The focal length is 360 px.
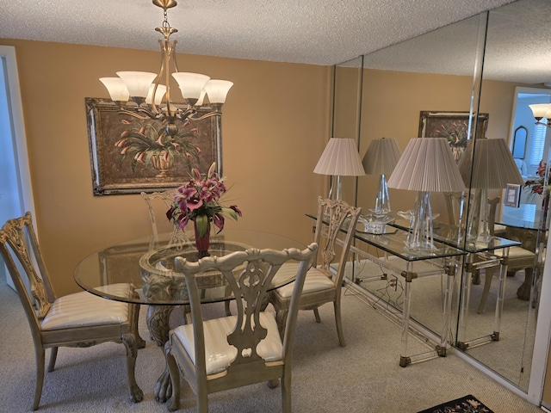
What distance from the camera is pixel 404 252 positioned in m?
2.37

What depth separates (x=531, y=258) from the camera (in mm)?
2025

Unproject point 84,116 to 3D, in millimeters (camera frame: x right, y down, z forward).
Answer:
(-1627, -767, 3078)

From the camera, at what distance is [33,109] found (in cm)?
294

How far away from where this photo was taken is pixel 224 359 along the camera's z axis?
5.47ft

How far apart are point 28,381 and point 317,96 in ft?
11.1

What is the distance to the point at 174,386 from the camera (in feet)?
6.44

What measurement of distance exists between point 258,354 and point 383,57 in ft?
8.64

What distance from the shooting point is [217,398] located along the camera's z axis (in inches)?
82.5

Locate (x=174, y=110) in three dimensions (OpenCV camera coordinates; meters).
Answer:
(-0.62, -0.59, 2.22)

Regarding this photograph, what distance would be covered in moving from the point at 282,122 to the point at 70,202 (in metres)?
2.13

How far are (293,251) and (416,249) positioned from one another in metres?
1.27

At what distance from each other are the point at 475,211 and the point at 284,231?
202 cm

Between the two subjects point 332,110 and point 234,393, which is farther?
point 332,110

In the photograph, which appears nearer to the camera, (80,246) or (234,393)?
(234,393)

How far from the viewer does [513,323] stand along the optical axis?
7.09 feet

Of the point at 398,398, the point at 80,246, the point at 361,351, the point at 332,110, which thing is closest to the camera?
the point at 398,398

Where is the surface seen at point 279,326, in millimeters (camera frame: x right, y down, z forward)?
(26, 799, 2400)

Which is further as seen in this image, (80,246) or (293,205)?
(293,205)

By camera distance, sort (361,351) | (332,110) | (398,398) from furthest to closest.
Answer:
1. (332,110)
2. (361,351)
3. (398,398)

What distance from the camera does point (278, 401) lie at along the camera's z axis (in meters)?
2.09

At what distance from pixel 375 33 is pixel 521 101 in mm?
1117

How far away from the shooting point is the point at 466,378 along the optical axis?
2285 millimetres
